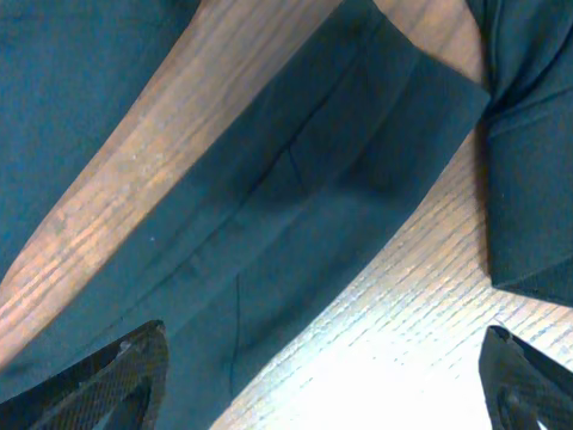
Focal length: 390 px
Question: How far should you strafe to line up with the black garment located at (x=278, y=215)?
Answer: About 2.3 cm to the left, I think.

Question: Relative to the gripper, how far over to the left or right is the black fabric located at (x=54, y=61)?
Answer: It's 14.8 cm to the left.

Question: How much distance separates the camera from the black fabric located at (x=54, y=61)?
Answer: About 20.9 cm.

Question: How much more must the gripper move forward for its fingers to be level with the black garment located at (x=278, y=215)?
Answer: 10.1 cm ahead.

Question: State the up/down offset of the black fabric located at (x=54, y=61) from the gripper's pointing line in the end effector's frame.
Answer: 6.0 cm up relative to the gripper axis.

